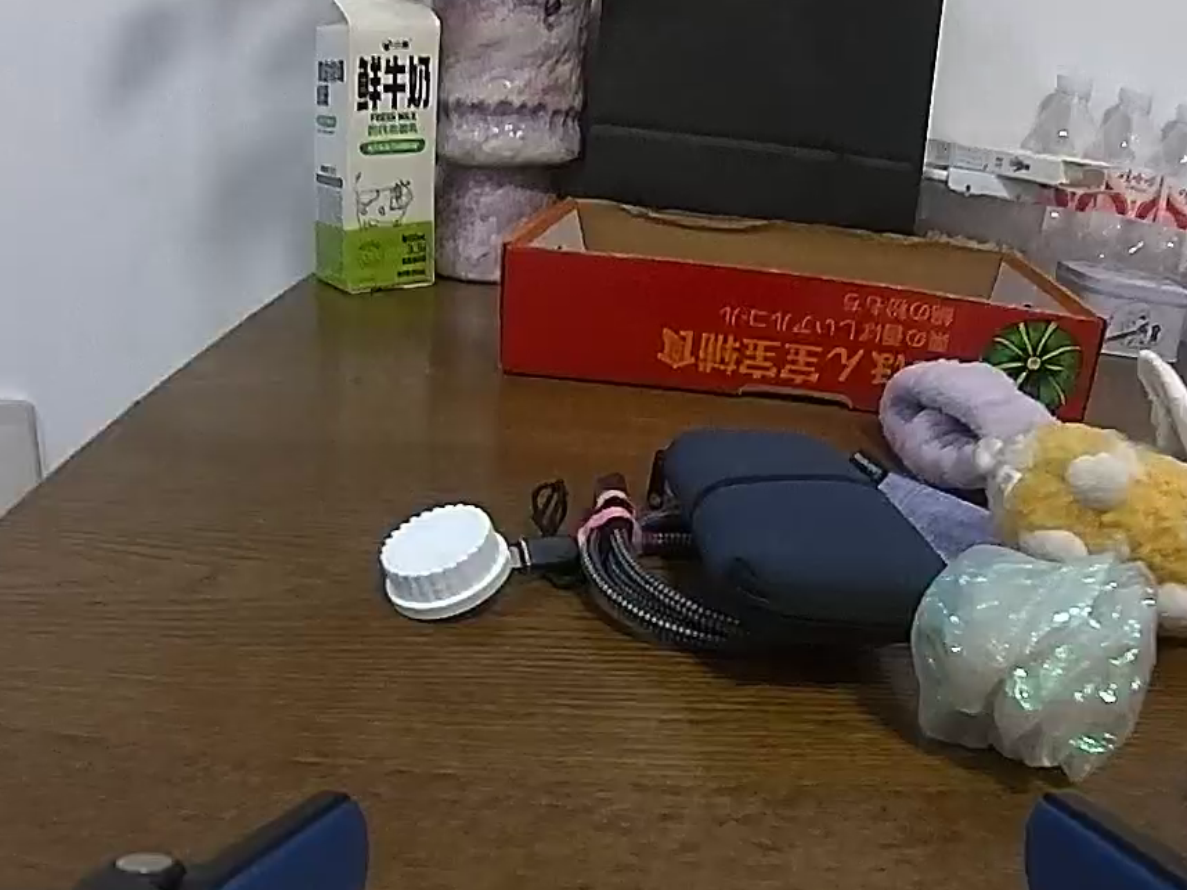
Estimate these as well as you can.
Width of the white cap at pixel (444, 562) greater than 2 centimetres?

Yes

Distance between the white cap at pixel (444, 562) and the yellow plush at pixel (1067, 487) please
Roughly is fine. Don't use digits.

Twenty centimetres

Which is at less depth: the milk carton or the white cap at pixel (444, 562)?

The white cap

